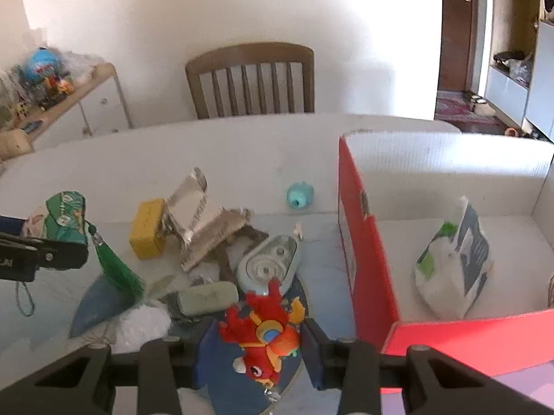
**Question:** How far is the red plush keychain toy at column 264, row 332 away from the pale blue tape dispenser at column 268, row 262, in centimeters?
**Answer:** 18.1 centimeters

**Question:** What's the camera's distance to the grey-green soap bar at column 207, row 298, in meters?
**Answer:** 0.278 meters

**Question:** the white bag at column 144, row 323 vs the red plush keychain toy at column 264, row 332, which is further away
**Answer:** The white bag

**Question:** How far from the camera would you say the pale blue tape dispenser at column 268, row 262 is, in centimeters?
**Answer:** 31.8 centimeters

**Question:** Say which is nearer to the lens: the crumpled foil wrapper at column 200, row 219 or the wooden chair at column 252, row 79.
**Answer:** The crumpled foil wrapper

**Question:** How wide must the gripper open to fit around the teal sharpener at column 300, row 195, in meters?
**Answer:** 0.033 meters

